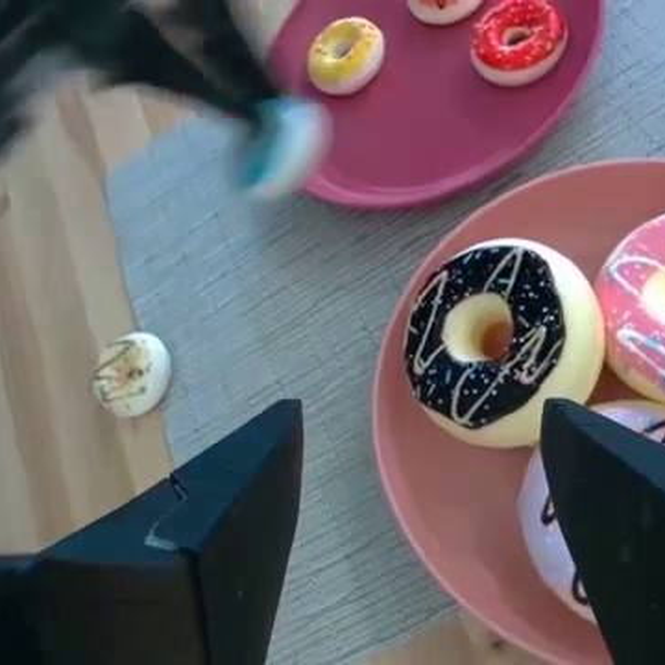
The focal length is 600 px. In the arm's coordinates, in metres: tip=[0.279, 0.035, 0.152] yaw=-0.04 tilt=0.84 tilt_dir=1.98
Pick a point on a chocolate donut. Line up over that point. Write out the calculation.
Chocolate donut: at (501, 337)
Spot straight below the gripper: (575, 507)
Gap right in the picture ≈ -0.015 m
Gap up in the picture ≈ 0.062 m
Picture right, in the arm's axes = (cos(yaw), sin(yaw)) = (cos(-0.04), sin(-0.04)) = (0.999, -0.040)
Picture up, in the arm's axes = (-sin(yaw), cos(yaw)) = (0.040, 0.999)
Move = gap right * picture right + gap up * picture up = -0.015 * (0.999, -0.040) + 0.062 * (0.040, 0.999) = (-0.013, 0.063) m
New position = tip + move = (0.279, 0.035) + (-0.013, 0.063) = (0.266, 0.098) m
Distance to move = sqrt((-0.013)^2 + 0.063^2) = 0.064 m
Lined up before moving (within 0.02 m)? 0.064 >= 0.02, so no
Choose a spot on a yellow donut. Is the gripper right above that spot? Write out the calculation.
Yellow donut: at (346, 54)
Spot straight below the gripper: (575, 507)
Gap right in the picture ≈ -0.096 m
Gap up in the picture ≈ 0.258 m
Picture right, in the arm's axes = (cos(yaw), sin(yaw)) = (cos(-0.04), sin(-0.04)) = (0.999, -0.040)
Picture up, in the arm's axes = (-sin(yaw), cos(yaw)) = (0.040, 0.999)
Move = gap right * picture right + gap up * picture up = -0.096 * (0.999, -0.040) + 0.258 * (0.040, 0.999) = (-0.086, 0.262) m
New position = tip + move = (0.279, 0.035) + (-0.086, 0.262) = (0.193, 0.297) m
Distance to move = sqrt((-0.086)^2 + 0.262^2) = 0.276 m
Lined up (within 0.02 m)? 0.276 >= 0.02, so no
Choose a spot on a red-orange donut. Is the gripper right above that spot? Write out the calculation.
Red-orange donut: at (514, 32)
Spot straight below the gripper: (575, 507)
Gap right in the picture ≈ 0.001 m
Gap up in the picture ≈ 0.237 m
Picture right, in the arm's axes = (cos(yaw), sin(yaw)) = (cos(-0.04), sin(-0.04)) = (0.999, -0.040)
Picture up, in the arm's axes = (-sin(yaw), cos(yaw)) = (0.040, 0.999)
Move = gap right * picture right + gap up * picture up = 0.001 * (0.999, -0.040) + 0.237 * (0.040, 0.999) = (0.010, 0.237) m
New position = tip + move = (0.279, 0.035) + (0.010, 0.237) = (0.289, 0.272) m
Distance to move = sqrt(0.010^2 + 0.237^2) = 0.237 m
Lined up (within 0.02 m)? 0.237 >= 0.02, so no
